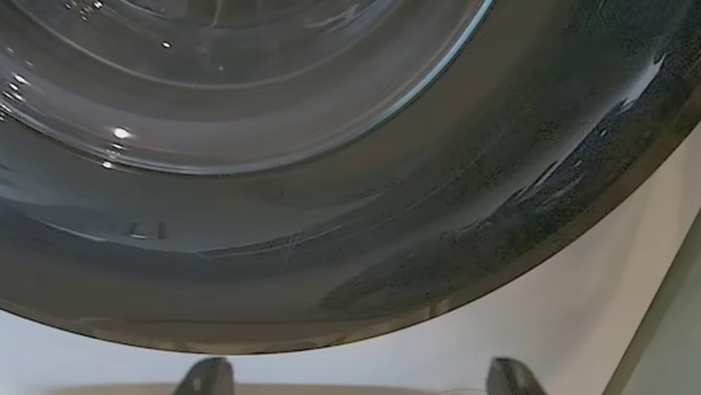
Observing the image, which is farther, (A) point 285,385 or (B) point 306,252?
(A) point 285,385

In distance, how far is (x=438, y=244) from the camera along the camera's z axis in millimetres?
343

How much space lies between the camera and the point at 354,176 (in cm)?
33.9

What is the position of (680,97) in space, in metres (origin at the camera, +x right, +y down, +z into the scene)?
(0.146, -0.044, 0.292)

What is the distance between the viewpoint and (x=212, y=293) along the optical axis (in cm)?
36.2

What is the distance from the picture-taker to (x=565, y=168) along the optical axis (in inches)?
12.46

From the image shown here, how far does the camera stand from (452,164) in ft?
1.076

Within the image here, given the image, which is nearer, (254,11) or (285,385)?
(254,11)

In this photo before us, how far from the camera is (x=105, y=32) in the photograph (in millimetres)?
340

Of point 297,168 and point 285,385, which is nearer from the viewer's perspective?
point 297,168

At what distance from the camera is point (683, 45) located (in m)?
0.283

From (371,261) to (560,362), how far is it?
20.3 centimetres

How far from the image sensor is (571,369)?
47.2 centimetres

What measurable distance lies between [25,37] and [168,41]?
0.070m

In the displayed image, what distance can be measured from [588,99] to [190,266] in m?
0.219

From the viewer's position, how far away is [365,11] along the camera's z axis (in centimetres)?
32.4

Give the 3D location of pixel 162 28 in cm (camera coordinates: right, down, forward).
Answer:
(-9.3, -8.3, 34.0)

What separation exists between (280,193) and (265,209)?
0.038ft

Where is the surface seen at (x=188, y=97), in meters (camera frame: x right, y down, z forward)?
(-0.084, -0.051, 0.353)

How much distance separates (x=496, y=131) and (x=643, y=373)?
0.274 metres

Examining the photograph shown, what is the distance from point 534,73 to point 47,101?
243 mm
